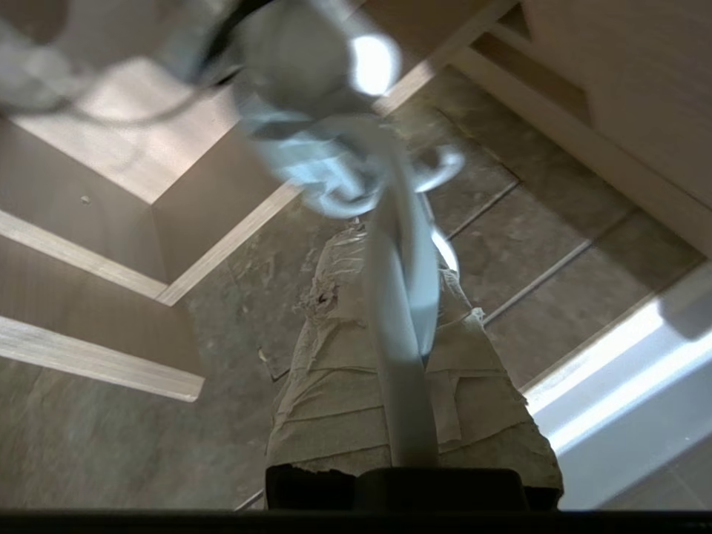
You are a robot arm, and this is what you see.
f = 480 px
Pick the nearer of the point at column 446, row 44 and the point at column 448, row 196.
the point at column 446, row 44
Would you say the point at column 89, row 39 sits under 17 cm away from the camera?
nope
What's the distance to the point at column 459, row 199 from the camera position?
43.6 cm
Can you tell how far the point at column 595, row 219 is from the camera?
36.8 cm
